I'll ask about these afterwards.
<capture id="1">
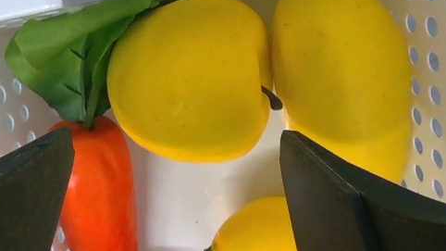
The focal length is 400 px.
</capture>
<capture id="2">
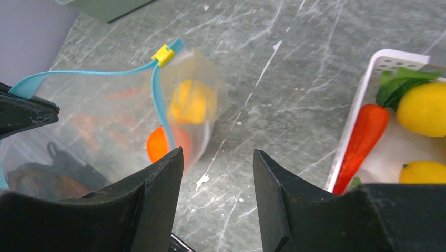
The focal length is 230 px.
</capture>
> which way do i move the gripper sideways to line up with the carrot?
right
